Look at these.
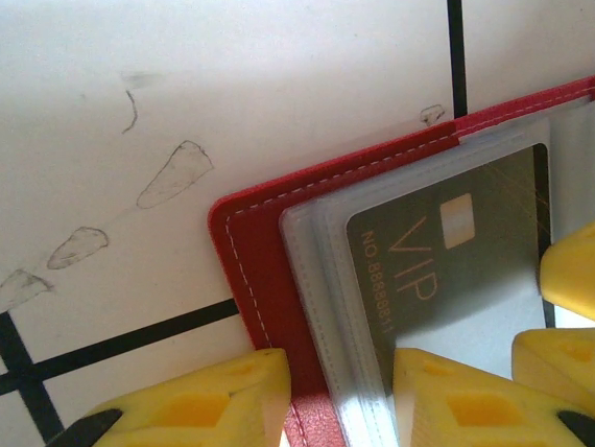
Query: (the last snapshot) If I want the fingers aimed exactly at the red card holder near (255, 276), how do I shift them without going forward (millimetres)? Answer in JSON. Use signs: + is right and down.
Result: {"right_mm": -17, "down_mm": -25}
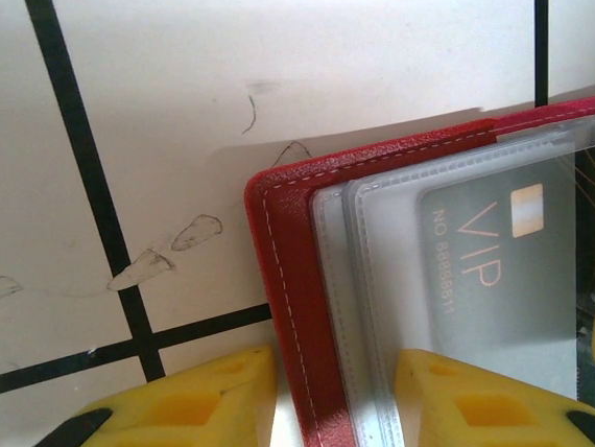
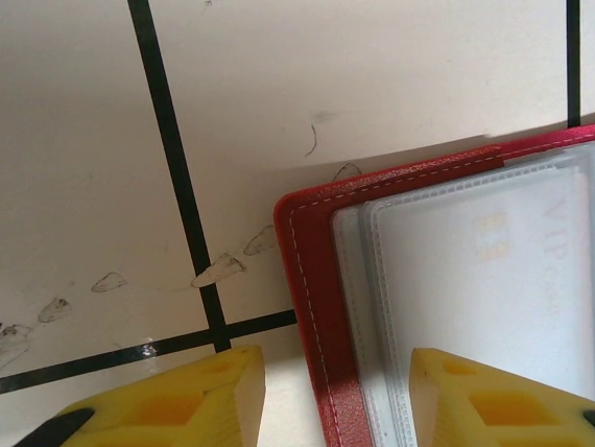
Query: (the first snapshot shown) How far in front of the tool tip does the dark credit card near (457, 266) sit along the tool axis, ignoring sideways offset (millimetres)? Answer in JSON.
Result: {"estimate_mm": 11}
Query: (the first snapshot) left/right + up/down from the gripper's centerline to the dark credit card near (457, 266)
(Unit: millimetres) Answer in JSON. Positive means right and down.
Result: {"right_mm": 28, "down_mm": -20}
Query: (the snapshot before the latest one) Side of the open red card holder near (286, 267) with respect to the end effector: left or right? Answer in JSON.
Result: {"estimate": "left"}
